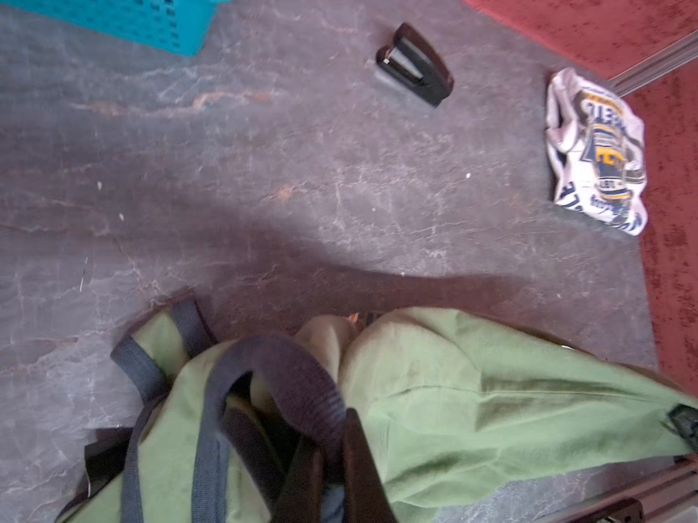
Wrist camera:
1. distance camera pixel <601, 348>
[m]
0.513 meters
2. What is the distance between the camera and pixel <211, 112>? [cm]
28.2 centimeters
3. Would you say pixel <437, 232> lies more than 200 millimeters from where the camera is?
yep
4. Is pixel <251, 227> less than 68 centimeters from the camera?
yep
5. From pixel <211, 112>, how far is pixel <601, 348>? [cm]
65.8 centimeters
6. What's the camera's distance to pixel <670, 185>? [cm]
63.3 centimeters
